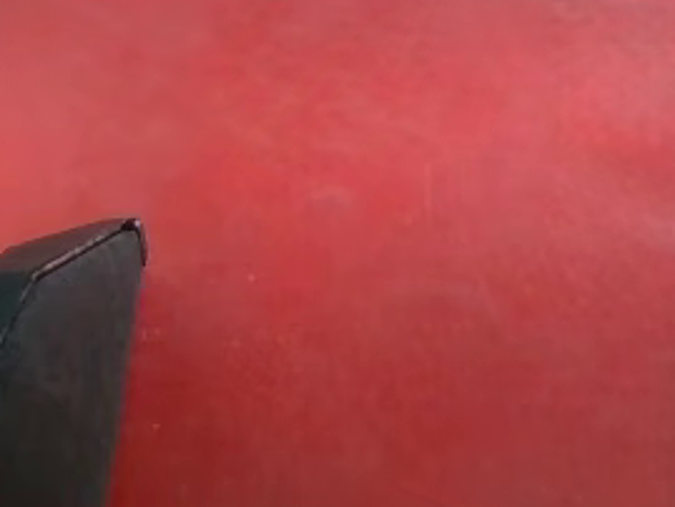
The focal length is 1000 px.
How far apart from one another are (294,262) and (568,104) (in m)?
0.038

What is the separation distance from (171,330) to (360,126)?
0.032m

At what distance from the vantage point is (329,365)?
0.105m

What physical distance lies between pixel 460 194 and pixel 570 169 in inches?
0.52

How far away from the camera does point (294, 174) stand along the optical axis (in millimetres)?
116

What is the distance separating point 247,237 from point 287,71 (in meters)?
0.023

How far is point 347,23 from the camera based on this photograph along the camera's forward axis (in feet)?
0.411

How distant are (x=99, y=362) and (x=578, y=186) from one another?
2.17 inches

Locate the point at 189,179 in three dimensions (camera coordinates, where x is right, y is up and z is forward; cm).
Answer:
(-1.7, 0.9, 11.7)

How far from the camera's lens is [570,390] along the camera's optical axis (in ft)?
0.331

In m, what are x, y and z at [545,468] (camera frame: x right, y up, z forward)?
(0.020, -0.021, 0.098)

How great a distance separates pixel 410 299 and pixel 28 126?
52 mm

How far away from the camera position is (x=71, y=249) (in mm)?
90

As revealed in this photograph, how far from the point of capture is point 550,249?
108mm

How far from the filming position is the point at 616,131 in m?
0.114

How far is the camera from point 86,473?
0.087m

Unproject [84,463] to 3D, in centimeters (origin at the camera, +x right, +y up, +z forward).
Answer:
(-2.1, -1.7, 8.7)

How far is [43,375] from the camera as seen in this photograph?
0.078 m
